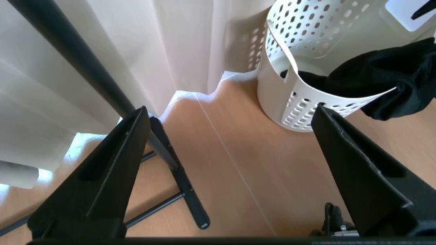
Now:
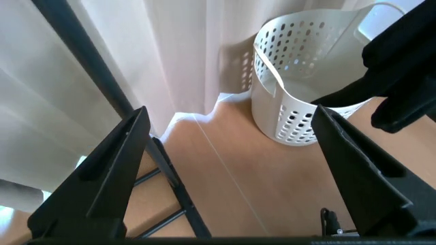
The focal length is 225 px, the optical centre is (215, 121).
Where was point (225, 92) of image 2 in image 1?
[229, 70]
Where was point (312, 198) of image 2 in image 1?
[314, 186]
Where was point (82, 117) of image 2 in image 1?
[75, 95]
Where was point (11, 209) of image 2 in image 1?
[6, 186]
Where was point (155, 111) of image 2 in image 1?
[155, 90]
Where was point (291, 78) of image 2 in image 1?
[302, 58]
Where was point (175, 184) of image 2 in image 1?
[174, 167]
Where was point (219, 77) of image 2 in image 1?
[224, 55]
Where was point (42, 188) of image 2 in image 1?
[38, 166]
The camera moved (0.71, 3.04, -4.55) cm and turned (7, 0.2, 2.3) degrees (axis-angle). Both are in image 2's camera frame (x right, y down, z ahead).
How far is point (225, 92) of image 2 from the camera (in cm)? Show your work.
Same point in image 1: (229, 70)
Lens distortion: small
With the camera's turn undone = (229, 70) rotated by (-7, -0.2, -2.3) degrees = (226, 98)
Disparity in y = 98 − 92 = 6 px, too small to triangulate
Depth ≈ 92.9 cm
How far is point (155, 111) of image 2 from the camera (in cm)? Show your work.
Same point in image 1: (155, 90)
Lens distortion: small
With the camera's turn undone = (155, 90) rotated by (-7, -0.2, -2.3) degrees = (154, 120)
Disparity in y = 120 − 111 = 9 px, too small to triangulate
Depth ≈ 72.7 cm
